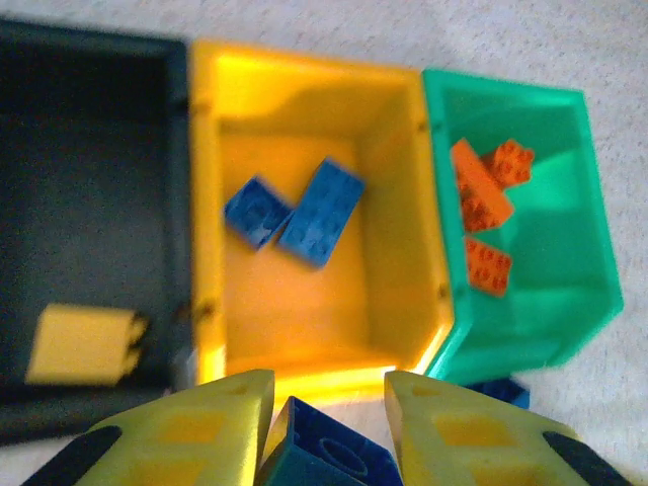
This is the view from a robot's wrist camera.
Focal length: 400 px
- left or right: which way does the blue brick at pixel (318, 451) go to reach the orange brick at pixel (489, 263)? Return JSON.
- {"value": "right"}
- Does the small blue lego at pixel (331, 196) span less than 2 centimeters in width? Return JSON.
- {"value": false}
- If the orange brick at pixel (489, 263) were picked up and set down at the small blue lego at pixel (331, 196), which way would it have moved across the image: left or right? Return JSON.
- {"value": "left"}
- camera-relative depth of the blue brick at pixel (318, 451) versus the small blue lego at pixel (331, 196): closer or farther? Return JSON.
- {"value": "closer"}
